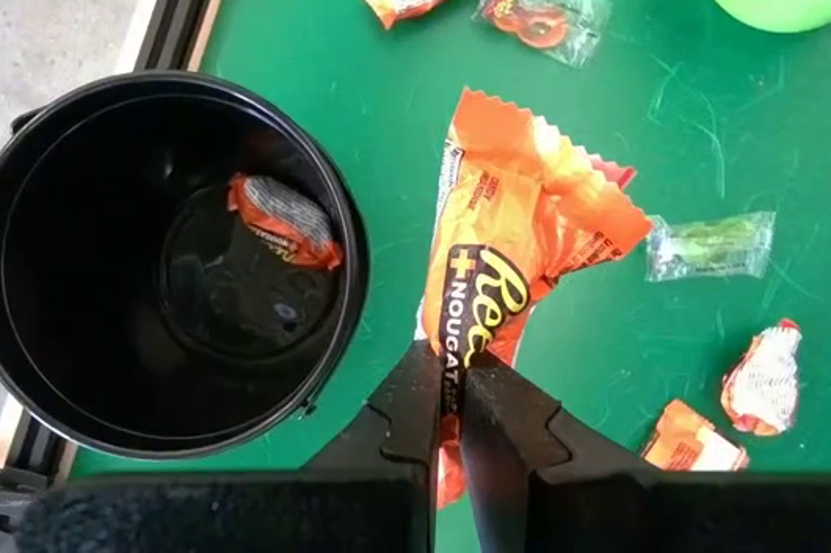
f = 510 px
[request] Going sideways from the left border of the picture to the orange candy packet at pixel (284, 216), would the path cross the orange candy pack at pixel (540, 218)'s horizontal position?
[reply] No.
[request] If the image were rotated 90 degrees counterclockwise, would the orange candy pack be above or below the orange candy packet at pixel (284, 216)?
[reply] Above.
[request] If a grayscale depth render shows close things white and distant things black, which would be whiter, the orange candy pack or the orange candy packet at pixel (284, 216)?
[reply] The orange candy pack.
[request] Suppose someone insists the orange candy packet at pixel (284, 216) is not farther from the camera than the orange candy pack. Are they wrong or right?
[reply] Wrong.
